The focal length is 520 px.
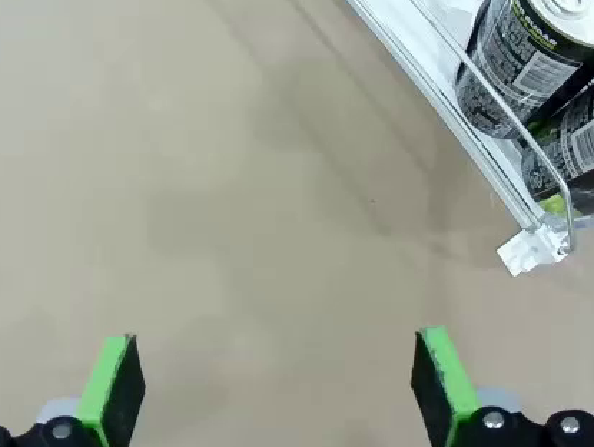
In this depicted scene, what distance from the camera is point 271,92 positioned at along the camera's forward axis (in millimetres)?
276

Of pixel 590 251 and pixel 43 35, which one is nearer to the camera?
pixel 590 251

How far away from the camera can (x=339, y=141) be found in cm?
27.0

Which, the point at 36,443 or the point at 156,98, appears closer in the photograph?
the point at 36,443

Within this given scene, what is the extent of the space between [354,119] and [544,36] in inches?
5.23

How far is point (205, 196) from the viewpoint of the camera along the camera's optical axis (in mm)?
273

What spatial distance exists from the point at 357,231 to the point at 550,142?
107 millimetres

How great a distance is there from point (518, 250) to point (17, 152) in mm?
295

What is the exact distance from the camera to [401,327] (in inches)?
10.18

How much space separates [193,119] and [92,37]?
91mm

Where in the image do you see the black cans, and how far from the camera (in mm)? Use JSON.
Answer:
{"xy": [557, 17], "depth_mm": 142}

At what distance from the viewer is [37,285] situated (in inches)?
10.86

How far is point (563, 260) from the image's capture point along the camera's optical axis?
0.836 feet

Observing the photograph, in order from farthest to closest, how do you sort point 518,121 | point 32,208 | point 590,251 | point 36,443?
1. point 32,208
2. point 590,251
3. point 518,121
4. point 36,443

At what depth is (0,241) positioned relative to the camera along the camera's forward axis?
281 mm

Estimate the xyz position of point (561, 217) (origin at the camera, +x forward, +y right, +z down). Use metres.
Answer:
(0.228, 0.128, -0.001)

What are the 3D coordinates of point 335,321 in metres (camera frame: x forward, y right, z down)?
(0.261, 0.020, 0.050)

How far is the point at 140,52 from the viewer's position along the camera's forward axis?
285 mm
